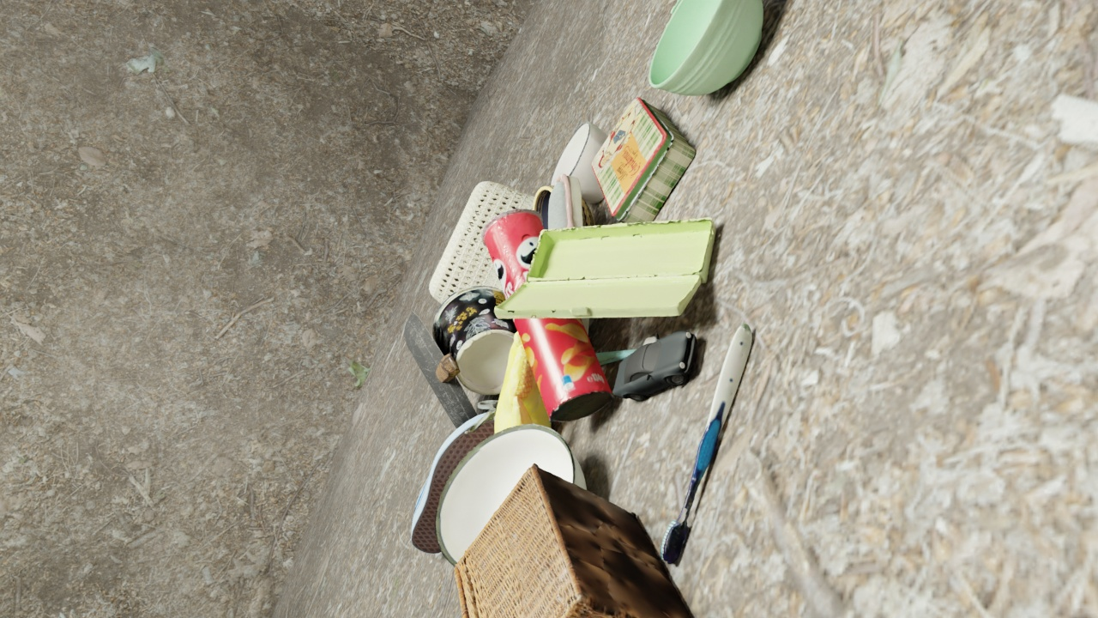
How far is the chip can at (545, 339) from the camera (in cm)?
83.2
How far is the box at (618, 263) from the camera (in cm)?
74.3
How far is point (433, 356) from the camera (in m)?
1.036
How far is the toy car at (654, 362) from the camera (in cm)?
70.4
